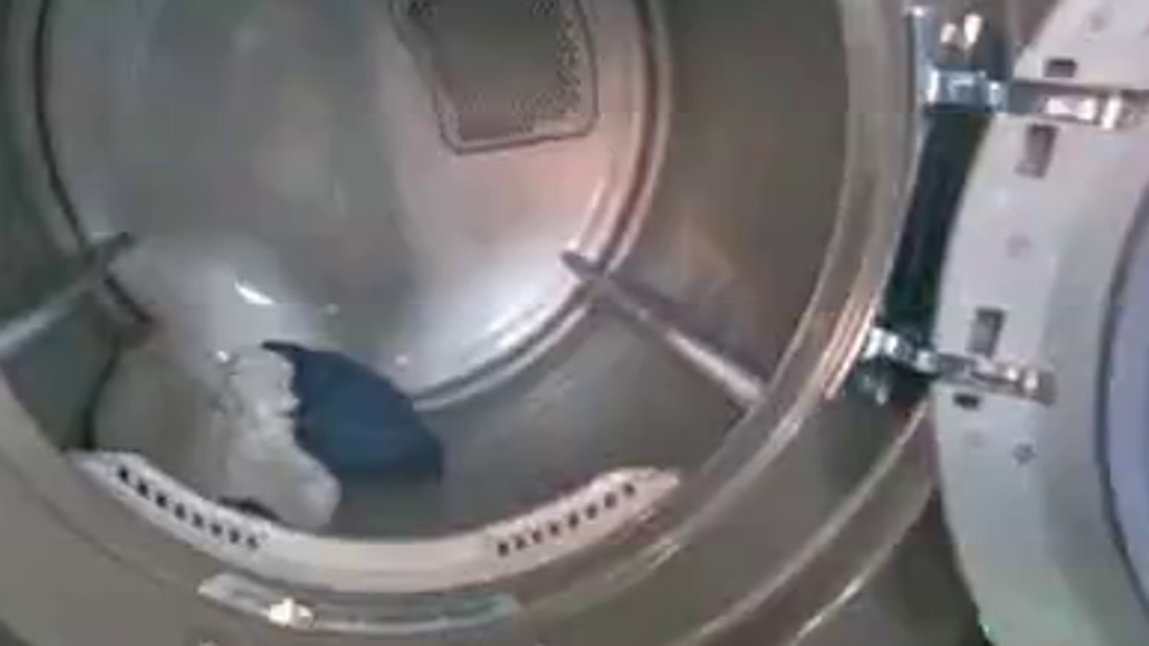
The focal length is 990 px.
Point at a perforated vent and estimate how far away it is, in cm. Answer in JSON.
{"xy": [489, 10], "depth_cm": 8.3}
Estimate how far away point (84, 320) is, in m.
0.077
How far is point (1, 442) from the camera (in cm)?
3.6
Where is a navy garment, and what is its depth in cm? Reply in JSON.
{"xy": [361, 430], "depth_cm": 8.0}
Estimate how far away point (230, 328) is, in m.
0.089
